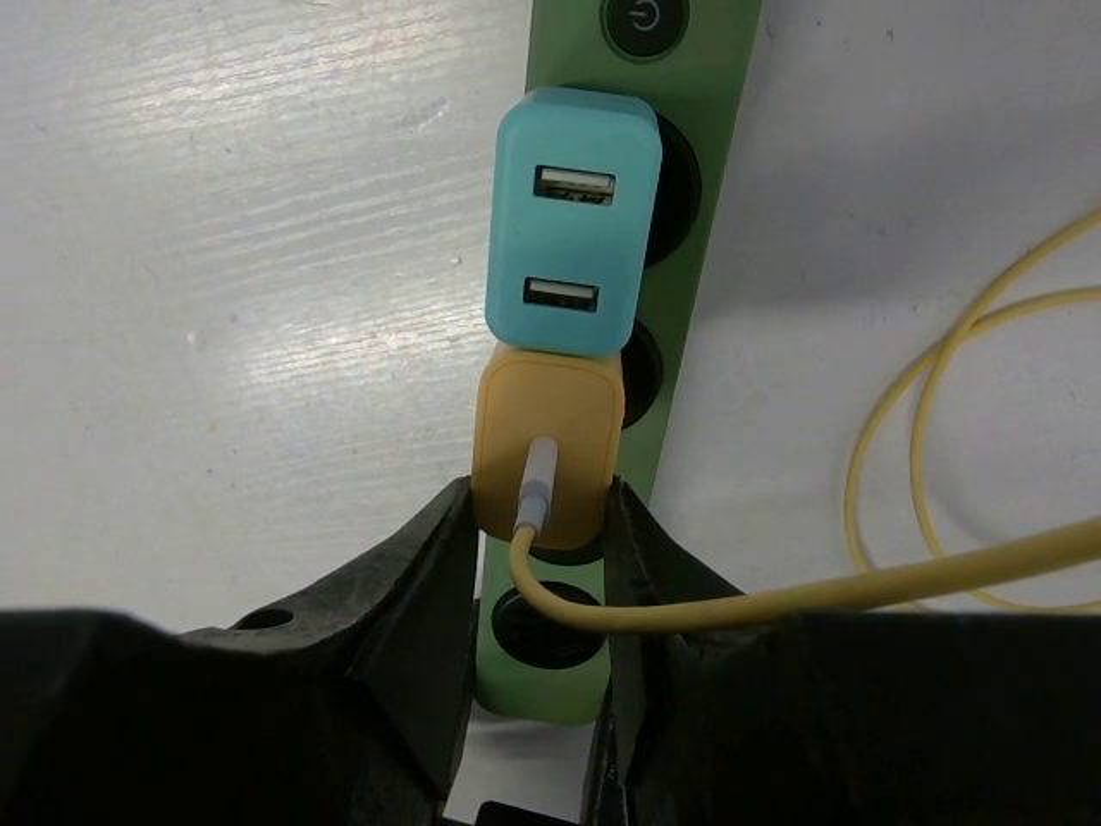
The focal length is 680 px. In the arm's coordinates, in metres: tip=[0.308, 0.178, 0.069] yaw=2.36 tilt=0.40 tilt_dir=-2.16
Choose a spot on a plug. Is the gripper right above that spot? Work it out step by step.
Plug: pixel (547, 451)
Going straight down, the gripper lands at: (540, 493)
Gap right in the image ≈ 0.004 m
Gap up in the image ≈ 0.018 m
Image right, in the arm's axes = (cos(yaw), sin(yaw)) = (cos(2.36), sin(2.36)) = (-0.710, 0.704)
Image up, in the arm's axes = (-sin(yaw), cos(yaw)) = (-0.704, -0.710)
Move = gap right × image right + gap up × image up = 0.004 × (-0.710, 0.704) + 0.018 × (-0.704, -0.710) = (-0.016, -0.010) m
Target = tip + move = (0.308, 0.178) + (-0.016, -0.010) = (0.292, 0.168) m
Length of the move = √((-0.016)² + (-0.010)²) = 0.019 m
Lined up (within 0.02 m)? 0.019 < 0.02, so yes
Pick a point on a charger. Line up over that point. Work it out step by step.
Charger: pixel (573, 221)
Going straight down, the gripper lands at: (540, 493)
Gap right in the image ≈ 0.009 m
Gap up in the image ≈ 0.061 m
Image right, in the arm's axes = (cos(yaw), sin(yaw)) = (cos(2.36), sin(2.36)) = (-0.710, 0.704)
Image up, in the arm's axes = (-sin(yaw), cos(yaw)) = (-0.704, -0.710)
Move = gap right × image right + gap up × image up = 0.009 × (-0.710, 0.704) + 0.061 × (-0.704, -0.710) = (-0.049, -0.037) m
Target = tip + move = (0.308, 0.178) + (-0.049, -0.037) = (0.259, 0.141) m
Length of the move = √((-0.049)² + (-0.037)²) = 0.061 m
Lined up before the move (within 0.02 m)? 0.061 ≥ 0.02, so no
